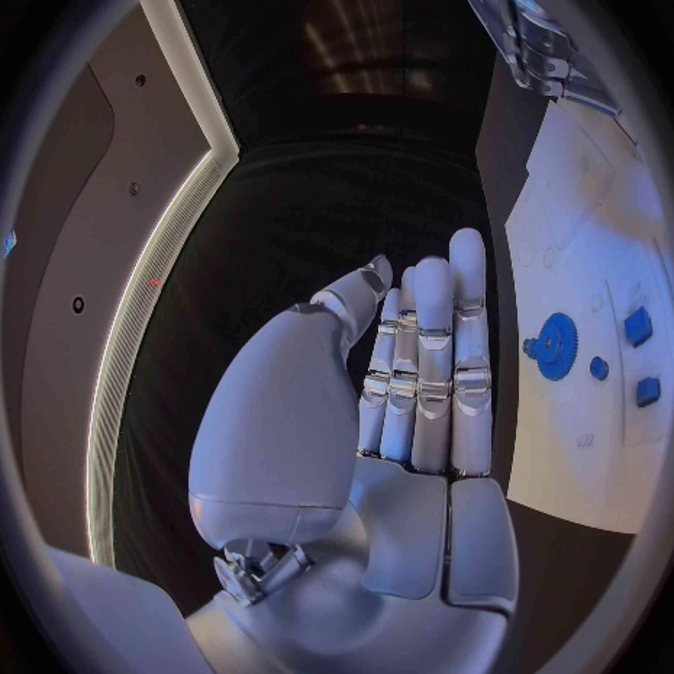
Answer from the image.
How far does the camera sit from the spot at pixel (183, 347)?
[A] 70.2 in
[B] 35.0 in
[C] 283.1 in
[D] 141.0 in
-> [B]
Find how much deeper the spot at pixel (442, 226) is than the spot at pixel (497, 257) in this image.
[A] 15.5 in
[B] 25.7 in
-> [A]
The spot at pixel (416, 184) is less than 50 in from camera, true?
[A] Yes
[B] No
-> [A]
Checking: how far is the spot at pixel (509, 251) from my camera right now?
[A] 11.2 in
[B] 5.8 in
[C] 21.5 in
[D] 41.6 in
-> [A]
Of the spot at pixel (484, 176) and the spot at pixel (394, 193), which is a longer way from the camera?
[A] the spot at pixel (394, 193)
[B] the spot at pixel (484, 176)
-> [A]
